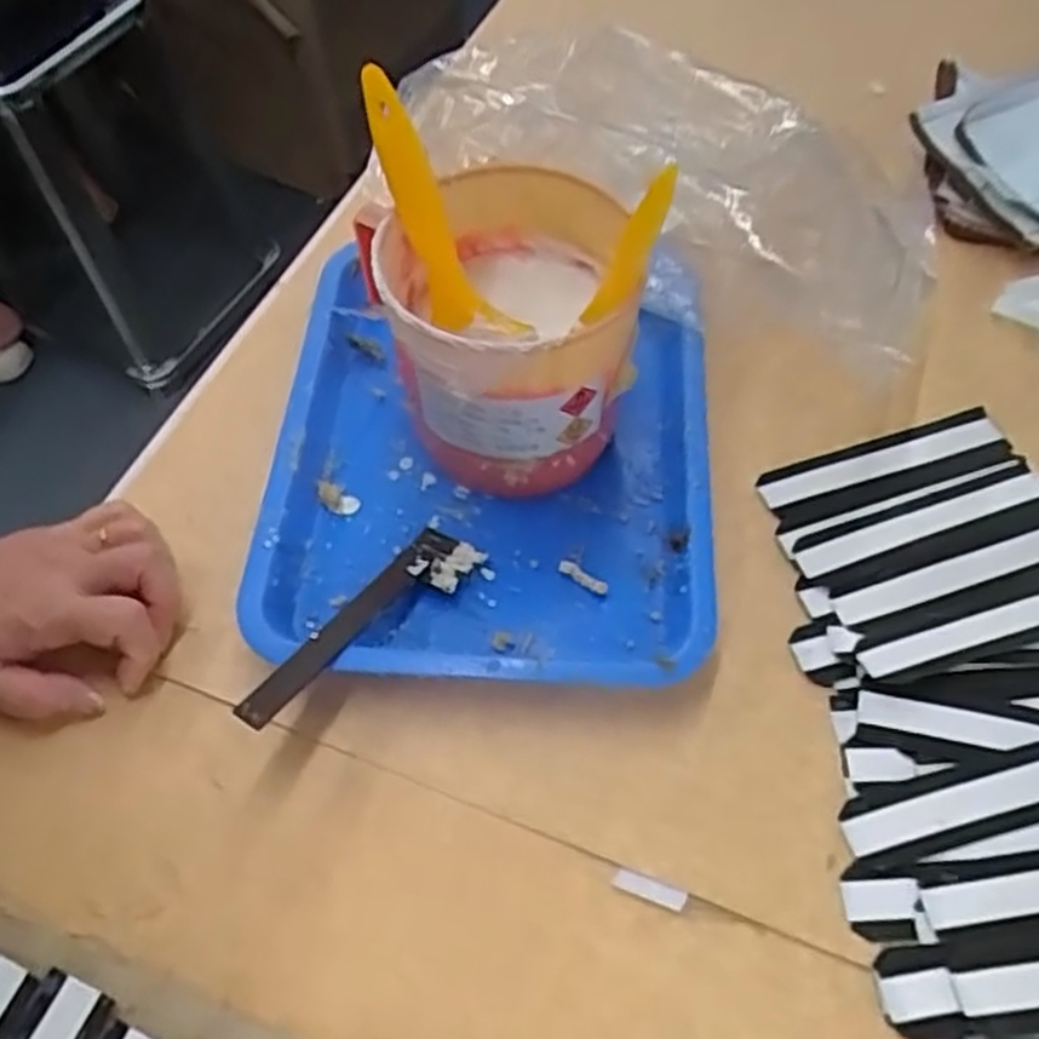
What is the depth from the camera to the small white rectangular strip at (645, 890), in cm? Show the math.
Opposite edges: (614, 875), (686, 904)
True size parallel to the image plane ≈ 3.2 cm
Size in the image = √((686 − 614)² + (904 − 875)²) = 78 px
Focal length ≈ 930 px
Depth = focal length × true size ÷ size in the image = 930 × 3.2 ÷ 78 = 38.2 cm
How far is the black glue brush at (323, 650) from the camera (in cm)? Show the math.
Opposite edges: (258, 730), (459, 540)
True size parallel to the image plane ≈ 12.9 cm
Size in the image = √((459 − 258)² + (730 − 540)²) = 277 px
Depth = focal length × true size ÷ size in the image = 930 × 12.9 ÷ 277 = 43.3 cm
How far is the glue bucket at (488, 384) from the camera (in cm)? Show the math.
Opposite edges: (506, 166), (506, 497)
True size parallel to the image plane ≈ 16.9 cm
Size in the image = 497 − 166 = 331 px
Depth = focal length × true size ÷ size in the image = 930 × 16.9 ÷ 331 = 47.5 cm
